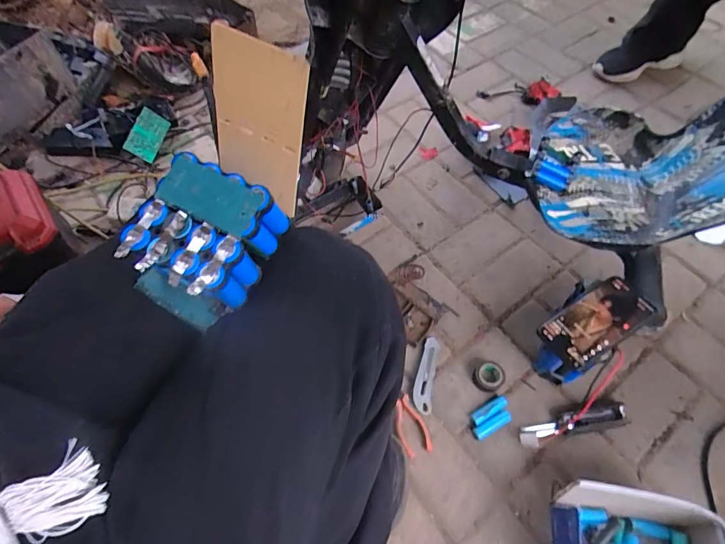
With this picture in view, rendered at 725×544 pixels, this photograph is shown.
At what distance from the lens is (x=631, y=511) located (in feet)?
1.87

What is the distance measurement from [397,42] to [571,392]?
2.034 feet

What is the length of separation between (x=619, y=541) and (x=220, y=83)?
71.0cm

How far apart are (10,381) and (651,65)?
4.842ft

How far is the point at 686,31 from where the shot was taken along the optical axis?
1.02 m

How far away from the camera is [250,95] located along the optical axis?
271 mm

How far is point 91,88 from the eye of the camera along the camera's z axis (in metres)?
1.06

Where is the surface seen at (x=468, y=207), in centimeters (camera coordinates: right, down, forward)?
(23.0, -14.0, 88.9)

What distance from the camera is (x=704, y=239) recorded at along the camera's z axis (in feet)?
2.71

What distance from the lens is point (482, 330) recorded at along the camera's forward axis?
74.7cm

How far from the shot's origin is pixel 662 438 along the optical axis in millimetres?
654

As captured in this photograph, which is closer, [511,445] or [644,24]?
[511,445]

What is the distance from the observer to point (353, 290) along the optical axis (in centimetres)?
32.1

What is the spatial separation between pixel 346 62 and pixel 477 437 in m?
0.68

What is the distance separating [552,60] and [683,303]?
2.526ft

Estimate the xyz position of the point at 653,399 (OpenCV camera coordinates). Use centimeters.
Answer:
(48.7, 21.2, 68.3)

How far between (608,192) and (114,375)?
0.77m

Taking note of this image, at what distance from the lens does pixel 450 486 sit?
61.9 centimetres

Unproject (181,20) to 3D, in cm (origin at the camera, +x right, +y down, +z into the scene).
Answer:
(-50.2, -69.7, 113.1)

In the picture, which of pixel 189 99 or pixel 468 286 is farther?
pixel 189 99

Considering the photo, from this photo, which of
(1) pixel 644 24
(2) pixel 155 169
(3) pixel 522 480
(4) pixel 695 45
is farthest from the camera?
(4) pixel 695 45

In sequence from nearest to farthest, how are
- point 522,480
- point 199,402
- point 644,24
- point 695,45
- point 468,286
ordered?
point 199,402, point 522,480, point 468,286, point 644,24, point 695,45

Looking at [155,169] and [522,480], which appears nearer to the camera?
[522,480]
